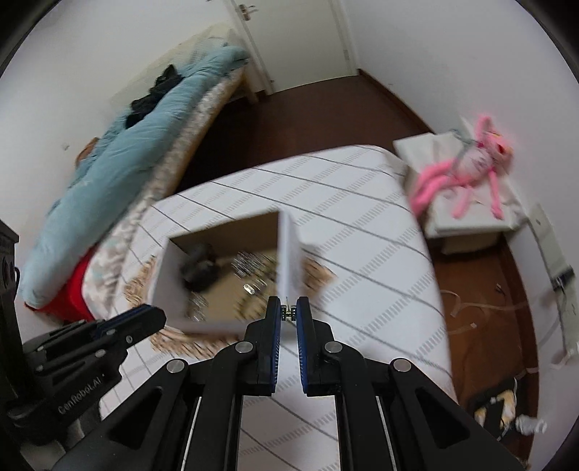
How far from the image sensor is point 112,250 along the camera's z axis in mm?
427

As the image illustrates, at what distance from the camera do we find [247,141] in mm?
1369

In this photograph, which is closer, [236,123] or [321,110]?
[321,110]

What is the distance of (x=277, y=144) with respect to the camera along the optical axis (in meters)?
1.24

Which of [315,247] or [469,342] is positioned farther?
[469,342]

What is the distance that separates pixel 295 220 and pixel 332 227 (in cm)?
5.5

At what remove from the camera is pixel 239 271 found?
29.0cm

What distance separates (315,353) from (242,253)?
0.24m

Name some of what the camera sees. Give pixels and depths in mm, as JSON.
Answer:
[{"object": "pink plush toy", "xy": [470, 167], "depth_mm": 459}]

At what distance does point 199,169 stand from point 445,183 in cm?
139.9

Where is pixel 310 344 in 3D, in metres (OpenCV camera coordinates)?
(0.008, 0.037, 0.078)

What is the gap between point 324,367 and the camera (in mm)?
69

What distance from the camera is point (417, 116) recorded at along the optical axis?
0.92 meters

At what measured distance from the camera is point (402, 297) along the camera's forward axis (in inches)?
8.30

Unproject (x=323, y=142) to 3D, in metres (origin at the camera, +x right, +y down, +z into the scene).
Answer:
(0.191, -0.561, 1.116)

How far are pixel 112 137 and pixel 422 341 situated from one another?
2084 millimetres

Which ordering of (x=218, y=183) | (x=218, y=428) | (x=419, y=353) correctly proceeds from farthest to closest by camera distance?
(x=218, y=183) → (x=419, y=353) → (x=218, y=428)

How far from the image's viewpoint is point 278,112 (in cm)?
150.9
